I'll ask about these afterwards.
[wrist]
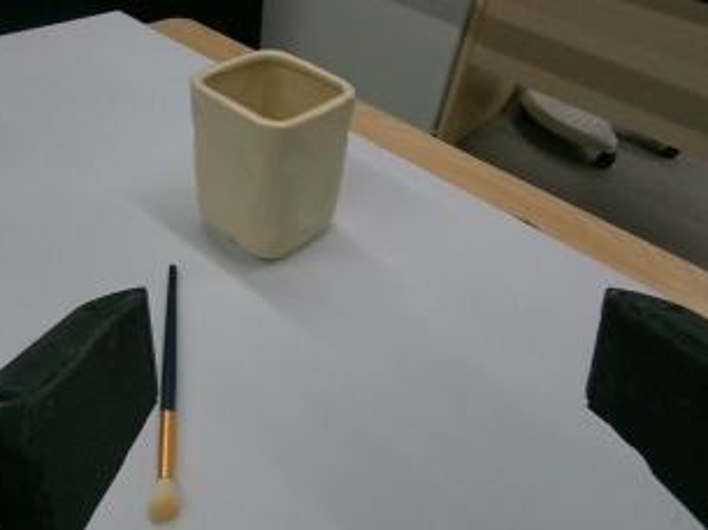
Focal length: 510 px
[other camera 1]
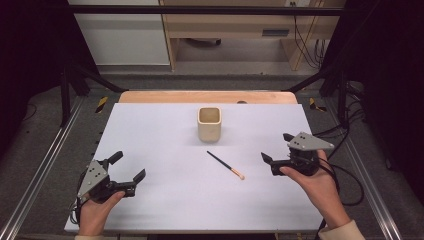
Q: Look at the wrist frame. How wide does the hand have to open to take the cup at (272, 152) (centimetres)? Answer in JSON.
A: {"estimate_cm": 9.4}
